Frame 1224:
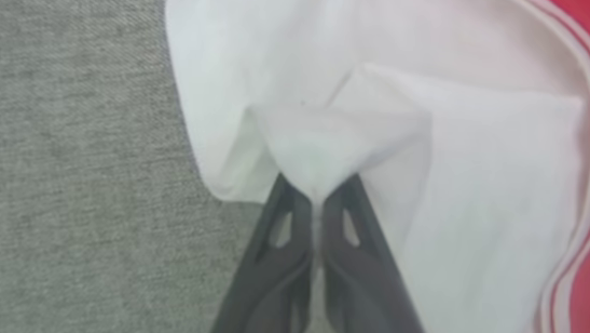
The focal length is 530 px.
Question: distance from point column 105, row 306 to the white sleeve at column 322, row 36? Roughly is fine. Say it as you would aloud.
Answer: Nine centimetres

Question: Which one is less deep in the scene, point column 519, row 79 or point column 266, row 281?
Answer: Point column 266, row 281

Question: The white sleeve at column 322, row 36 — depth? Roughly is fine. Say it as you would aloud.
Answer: Thirteen centimetres

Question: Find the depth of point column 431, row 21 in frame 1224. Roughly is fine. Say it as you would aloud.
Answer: Fourteen centimetres

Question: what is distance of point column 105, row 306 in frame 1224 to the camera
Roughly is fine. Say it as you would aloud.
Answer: Fourteen centimetres

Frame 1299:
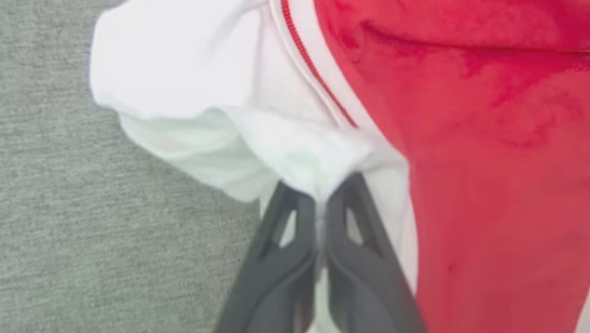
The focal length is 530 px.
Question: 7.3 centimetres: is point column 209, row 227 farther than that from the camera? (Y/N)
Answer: Y

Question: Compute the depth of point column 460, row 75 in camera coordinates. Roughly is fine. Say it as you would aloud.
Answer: Eighteen centimetres

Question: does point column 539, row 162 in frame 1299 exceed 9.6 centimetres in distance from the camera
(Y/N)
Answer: Y

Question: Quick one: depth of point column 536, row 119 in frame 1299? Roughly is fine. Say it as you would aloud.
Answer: Eighteen centimetres

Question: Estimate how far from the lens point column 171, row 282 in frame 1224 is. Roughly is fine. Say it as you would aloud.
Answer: Fourteen centimetres

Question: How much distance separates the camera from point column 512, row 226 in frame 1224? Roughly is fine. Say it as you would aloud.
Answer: Thirteen centimetres

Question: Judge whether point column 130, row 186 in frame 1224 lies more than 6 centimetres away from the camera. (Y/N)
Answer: Y

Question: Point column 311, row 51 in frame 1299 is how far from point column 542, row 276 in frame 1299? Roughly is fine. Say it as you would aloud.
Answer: Eleven centimetres

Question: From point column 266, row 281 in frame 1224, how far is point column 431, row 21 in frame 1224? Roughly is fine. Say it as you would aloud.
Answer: Nine centimetres

